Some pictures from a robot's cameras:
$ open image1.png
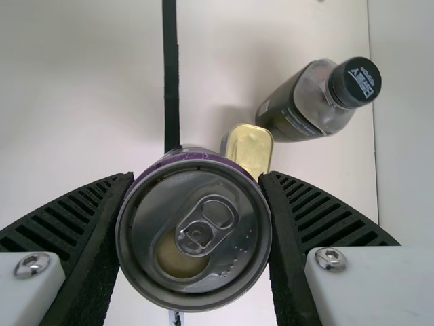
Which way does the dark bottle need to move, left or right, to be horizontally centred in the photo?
left

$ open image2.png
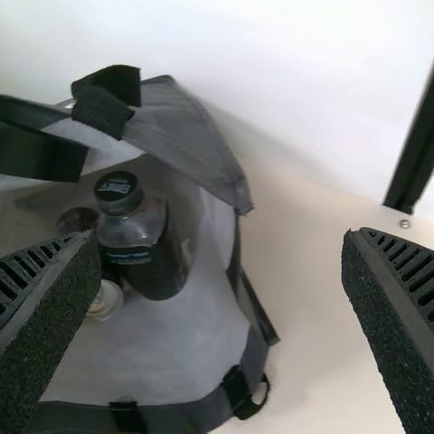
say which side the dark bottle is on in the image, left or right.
left

